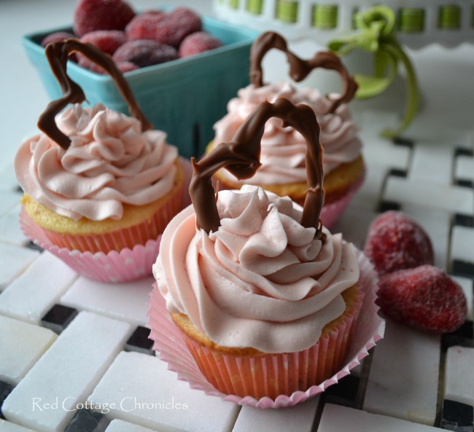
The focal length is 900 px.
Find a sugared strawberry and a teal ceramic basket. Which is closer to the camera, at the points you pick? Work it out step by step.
Sugared strawberry: pixel (423, 299), depth ≈ 32.3 cm
Teal ceramic basket: pixel (169, 84), depth ≈ 40.9 cm
Compare the depths: 32.3 < 40.9
Answer: sugared strawberry
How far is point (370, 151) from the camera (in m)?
0.445
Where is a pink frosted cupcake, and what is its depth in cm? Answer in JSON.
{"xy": [258, 275], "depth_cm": 28.4}
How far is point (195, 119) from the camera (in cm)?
43.5
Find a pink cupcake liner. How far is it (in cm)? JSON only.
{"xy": [197, 380], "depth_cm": 30.8}
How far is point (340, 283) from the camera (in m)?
0.293
